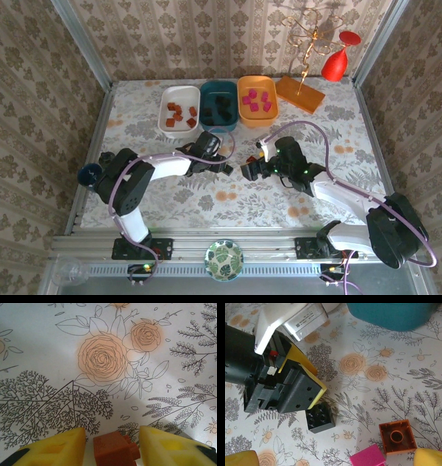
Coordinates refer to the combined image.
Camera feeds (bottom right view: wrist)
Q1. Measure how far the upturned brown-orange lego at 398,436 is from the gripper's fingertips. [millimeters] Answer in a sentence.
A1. Measured from the fingertips, the upturned brown-orange lego at 398,436 is 105 millimeters away.

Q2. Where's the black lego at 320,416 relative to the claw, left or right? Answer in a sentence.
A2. The side of the gripper that the black lego at 320,416 is on is the left.

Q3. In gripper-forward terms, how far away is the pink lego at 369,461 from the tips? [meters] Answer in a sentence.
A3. Along the gripper's pointing direction, the pink lego at 369,461 lies ahead of the fingertips by 0.048 meters.

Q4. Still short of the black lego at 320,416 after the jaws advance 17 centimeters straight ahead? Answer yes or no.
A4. No

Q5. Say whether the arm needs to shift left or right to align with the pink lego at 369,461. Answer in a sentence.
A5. In this image, the pink lego at 369,461 sits on the gripper's right.

